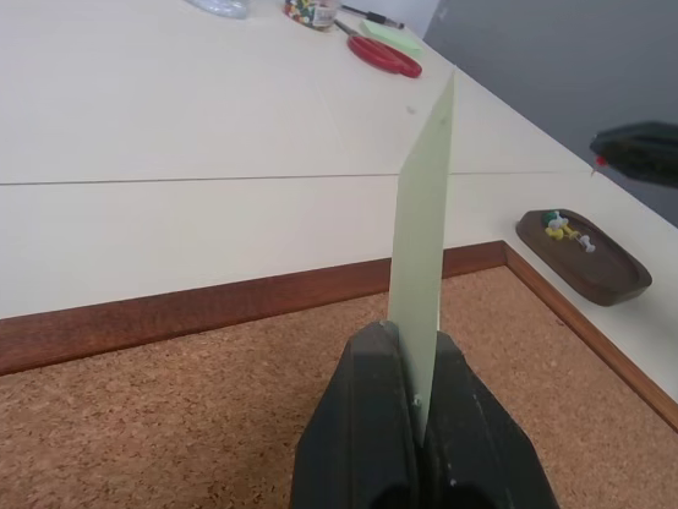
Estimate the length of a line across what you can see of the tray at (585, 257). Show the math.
Real span ≈ 9.3 cm
Edge pixels: (530, 210), (632, 298)
Apparent span = √((632 - 530)² + (298 - 210)²) = 135 px
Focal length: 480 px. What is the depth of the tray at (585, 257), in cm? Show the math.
Depth = focal length · real span / apparent span = 480 · 9.3 / 135 = 33.1 cm
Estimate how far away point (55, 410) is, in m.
0.12
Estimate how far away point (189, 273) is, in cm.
19.0
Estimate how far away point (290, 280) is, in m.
0.19
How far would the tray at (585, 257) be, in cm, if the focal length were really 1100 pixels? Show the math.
Depth = focal length · real span / apparent span = 1100 · 9.3 / 135 = 75.8 cm
